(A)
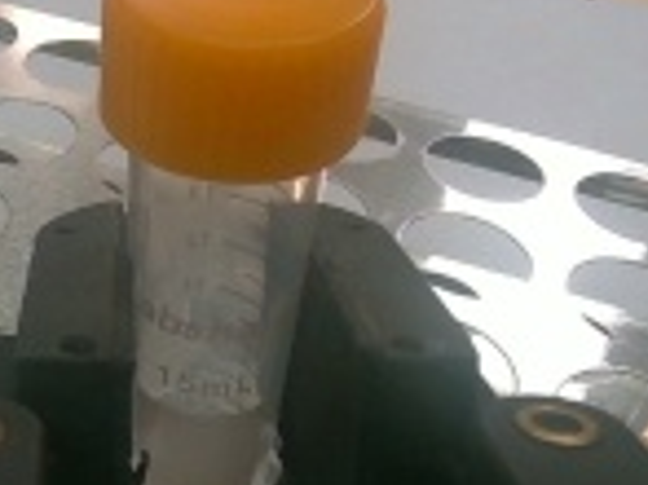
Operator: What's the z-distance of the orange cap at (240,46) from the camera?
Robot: about 5.9 centimeters
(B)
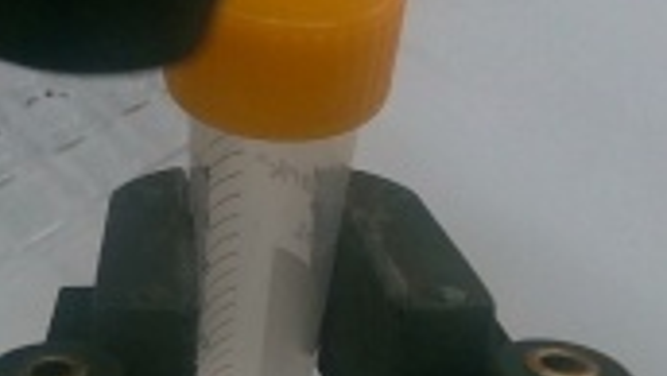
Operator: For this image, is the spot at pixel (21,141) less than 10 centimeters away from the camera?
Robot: no
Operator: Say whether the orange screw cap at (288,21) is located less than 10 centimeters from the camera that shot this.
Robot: yes
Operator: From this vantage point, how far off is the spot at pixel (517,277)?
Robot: about 24.9 centimeters
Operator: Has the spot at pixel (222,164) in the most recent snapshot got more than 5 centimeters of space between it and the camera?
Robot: yes
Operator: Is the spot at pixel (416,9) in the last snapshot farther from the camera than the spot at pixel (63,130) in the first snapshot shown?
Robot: yes
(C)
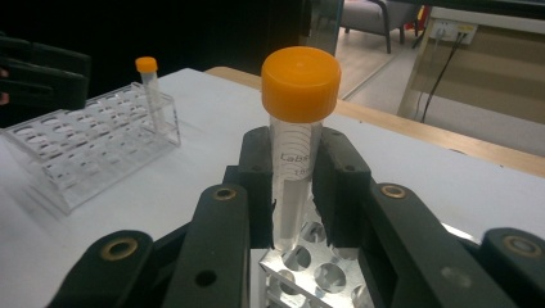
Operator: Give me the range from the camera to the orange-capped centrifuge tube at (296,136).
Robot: about 7.4 centimeters
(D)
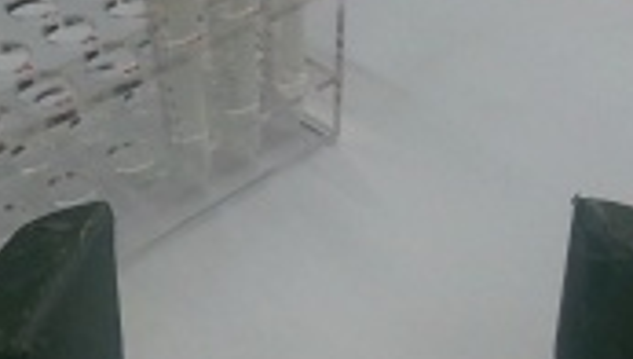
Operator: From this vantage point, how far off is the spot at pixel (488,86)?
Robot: about 36.3 centimeters
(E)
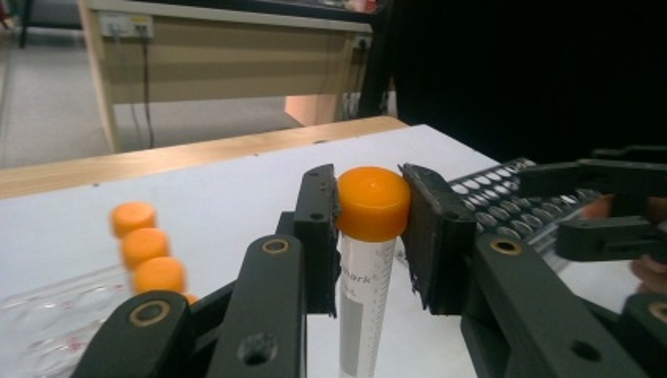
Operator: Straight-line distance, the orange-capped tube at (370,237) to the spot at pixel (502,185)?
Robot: about 34.1 centimeters
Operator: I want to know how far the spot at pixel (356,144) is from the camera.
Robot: about 58.8 centimeters
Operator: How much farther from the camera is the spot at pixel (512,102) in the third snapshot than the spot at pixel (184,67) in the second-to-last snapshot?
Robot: 96.5 centimeters
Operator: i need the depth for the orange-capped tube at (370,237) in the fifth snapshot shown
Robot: about 9.2 centimeters
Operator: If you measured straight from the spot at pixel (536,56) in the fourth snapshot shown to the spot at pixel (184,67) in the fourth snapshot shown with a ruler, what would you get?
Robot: about 18.8 centimeters
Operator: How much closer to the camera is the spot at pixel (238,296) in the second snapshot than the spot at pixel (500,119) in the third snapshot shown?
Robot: 182.0 centimeters
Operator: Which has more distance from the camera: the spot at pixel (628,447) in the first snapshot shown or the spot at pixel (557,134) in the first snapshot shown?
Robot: the spot at pixel (557,134) in the first snapshot shown
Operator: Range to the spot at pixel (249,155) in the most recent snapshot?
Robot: about 53.1 centimeters
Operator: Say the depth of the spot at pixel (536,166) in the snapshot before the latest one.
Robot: about 31.8 centimeters
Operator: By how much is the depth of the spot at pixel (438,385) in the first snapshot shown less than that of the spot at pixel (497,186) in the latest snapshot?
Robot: 29.8 centimeters
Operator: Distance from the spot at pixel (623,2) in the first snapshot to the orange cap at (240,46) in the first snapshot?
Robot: about 37.4 centimeters
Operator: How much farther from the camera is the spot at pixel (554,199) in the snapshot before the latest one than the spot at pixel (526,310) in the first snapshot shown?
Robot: 18.1 centimeters
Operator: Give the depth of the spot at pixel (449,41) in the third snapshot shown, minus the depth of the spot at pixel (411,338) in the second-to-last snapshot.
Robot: 102.2 centimeters
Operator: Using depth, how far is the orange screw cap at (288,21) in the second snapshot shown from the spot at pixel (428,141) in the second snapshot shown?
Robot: about 22.9 centimeters
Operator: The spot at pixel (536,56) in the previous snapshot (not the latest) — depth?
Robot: about 38.2 centimeters
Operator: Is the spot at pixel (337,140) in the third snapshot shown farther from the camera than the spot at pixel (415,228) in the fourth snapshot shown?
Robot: no
